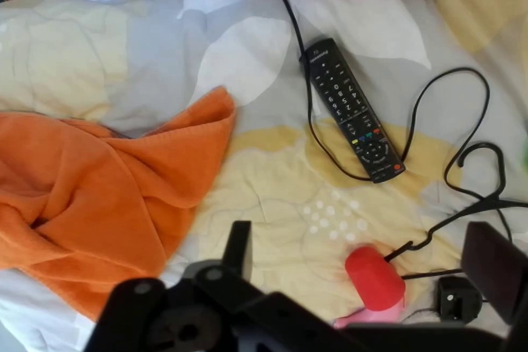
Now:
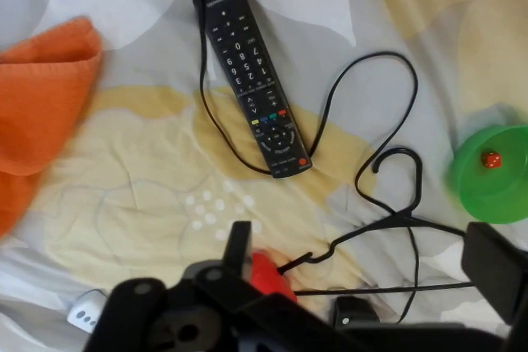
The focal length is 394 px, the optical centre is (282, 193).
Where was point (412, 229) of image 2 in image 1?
[502, 210]
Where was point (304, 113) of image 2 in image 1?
[394, 128]
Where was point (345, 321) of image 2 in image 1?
[449, 297]
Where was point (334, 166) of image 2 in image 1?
[424, 167]
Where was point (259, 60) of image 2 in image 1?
[353, 94]
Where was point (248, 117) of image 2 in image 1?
[349, 139]
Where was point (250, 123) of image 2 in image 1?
[351, 143]
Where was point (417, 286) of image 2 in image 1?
hidden
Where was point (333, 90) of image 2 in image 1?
[416, 106]
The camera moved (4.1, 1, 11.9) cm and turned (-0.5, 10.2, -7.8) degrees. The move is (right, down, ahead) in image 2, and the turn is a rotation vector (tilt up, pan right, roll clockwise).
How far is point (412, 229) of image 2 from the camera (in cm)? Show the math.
In image 1: (502, 210)
Lens distortion: small
Without the rotation = (502, 210) rotated by (0.5, -10.2, 7.8) degrees = (414, 228)
Disparity in x = 414 − 412 = 2 px, too small to triangulate
Estimated depth ≈ 51.0 cm
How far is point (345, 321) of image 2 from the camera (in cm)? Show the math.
In image 1: (449, 297)
Lens distortion: small
Without the rotation = (449, 297) rotated by (0.5, -10.2, 7.8) degrees = (357, 304)
Disparity in y = 304 − 321 = -17 px
Pixels from centre = 304 − 193 = 111 px
Depth = (focal length × move down − pixels from centre × move ahead) ÷ disparity = (394 × 1 − 111 × 11.9) ÷ (-17) = (394 − 1320.9) ÷ (-17) = -926.9 ÷ (-17) = 54.5 cm
